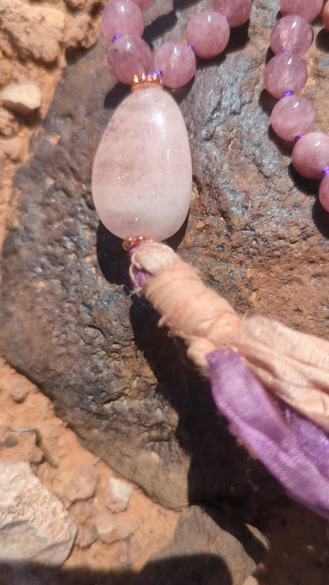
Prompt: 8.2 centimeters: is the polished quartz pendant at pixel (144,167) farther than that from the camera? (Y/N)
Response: Y

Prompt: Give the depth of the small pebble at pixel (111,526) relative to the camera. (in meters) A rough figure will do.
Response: Close to 0.13 meters.

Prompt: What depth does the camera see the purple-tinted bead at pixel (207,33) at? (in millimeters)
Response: Looks like 122 millimeters.

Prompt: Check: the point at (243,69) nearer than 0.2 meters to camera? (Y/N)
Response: Y

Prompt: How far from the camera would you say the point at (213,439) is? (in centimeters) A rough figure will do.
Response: I'd say 13 centimeters.

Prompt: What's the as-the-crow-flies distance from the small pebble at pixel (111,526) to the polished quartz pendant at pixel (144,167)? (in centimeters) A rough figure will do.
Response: About 6 centimeters, straight-line.

